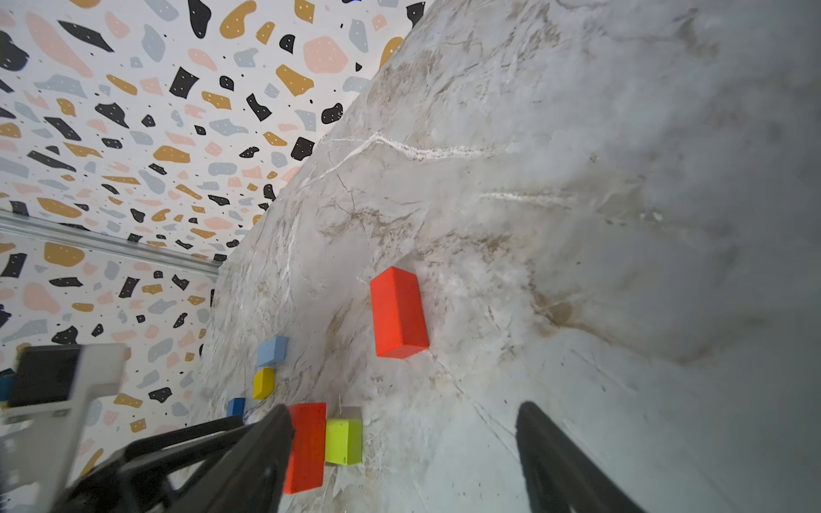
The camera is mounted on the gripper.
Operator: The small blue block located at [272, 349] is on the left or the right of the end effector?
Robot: Left
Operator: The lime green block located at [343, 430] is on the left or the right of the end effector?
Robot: Left
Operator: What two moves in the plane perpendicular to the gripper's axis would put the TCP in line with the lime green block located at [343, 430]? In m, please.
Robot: Left by 0.049 meters, down by 0.145 meters
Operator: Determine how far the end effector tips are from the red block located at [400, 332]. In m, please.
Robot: Roughly 0.110 meters
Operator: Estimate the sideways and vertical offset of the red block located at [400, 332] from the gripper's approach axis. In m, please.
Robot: Left by 0.001 meters, down by 0.051 meters
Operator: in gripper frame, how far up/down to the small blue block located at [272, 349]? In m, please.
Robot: Down by 0.196 meters
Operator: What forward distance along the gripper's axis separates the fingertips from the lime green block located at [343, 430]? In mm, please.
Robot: Roughly 93 millimeters
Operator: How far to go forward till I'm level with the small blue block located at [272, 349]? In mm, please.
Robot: Roughly 233 millimeters
